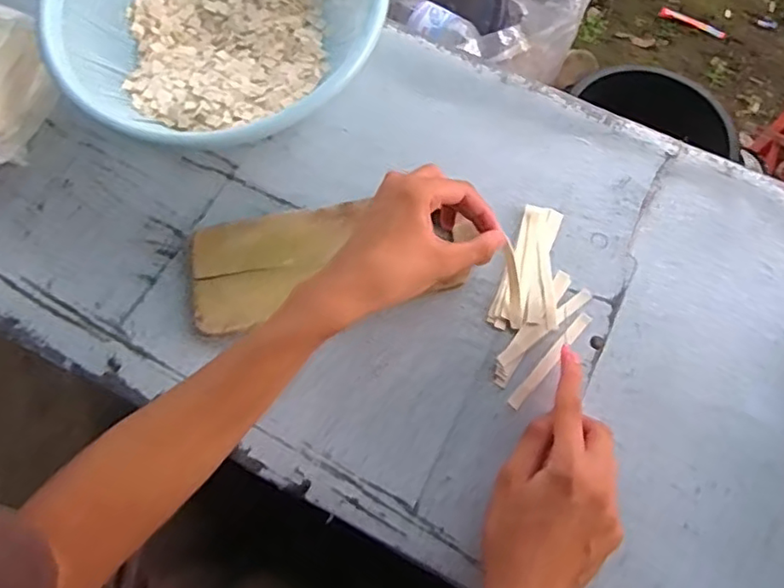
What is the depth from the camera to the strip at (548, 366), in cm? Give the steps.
Edges: (587, 315), (511, 407)
Physical size parallel to the image plane ≈ 9.5 cm
Size in the image = √((587 − 511)² + (407 − 315)²) = 119 px
Focal length ≈ 620 px
Depth = focal length × physical size / size in the image = 620 × 9.5 / 119 = 49.5 cm
